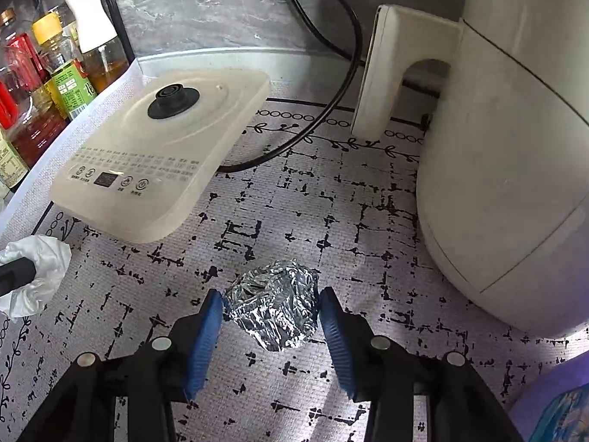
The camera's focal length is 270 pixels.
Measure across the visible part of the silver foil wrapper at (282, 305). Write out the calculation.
Physical size ≈ 4.2 cm
Edge pixels: (224, 309), (318, 303)
Apparent size = sqrt((318 - 224)^2 + (309 - 303)^2) = 94 px
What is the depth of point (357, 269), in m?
0.16
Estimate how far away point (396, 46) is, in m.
0.12
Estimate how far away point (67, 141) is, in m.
0.24
